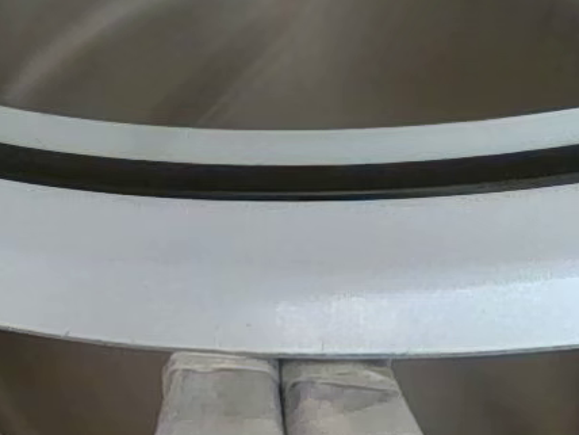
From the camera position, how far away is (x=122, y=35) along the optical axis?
39.7 centimetres

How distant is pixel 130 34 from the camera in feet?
1.305

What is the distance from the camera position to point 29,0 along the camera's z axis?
36.0 cm

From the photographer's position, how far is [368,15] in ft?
1.257

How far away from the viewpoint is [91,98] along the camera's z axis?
0.382 m
